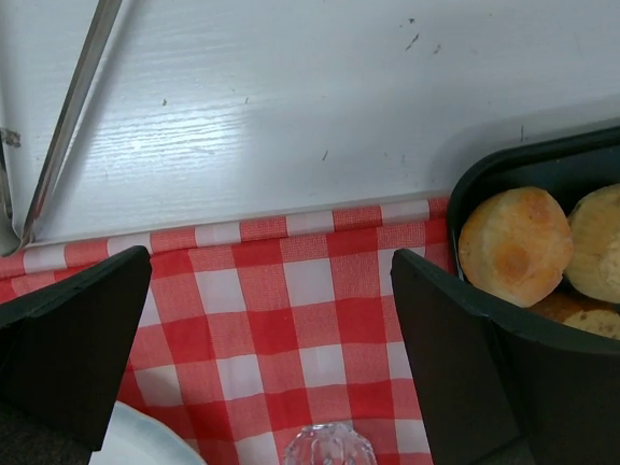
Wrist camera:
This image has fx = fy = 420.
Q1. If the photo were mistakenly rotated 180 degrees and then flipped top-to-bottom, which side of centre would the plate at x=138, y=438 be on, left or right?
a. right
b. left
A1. a

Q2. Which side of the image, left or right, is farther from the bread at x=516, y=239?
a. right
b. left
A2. b

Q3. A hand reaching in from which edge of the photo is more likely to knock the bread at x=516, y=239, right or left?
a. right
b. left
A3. a

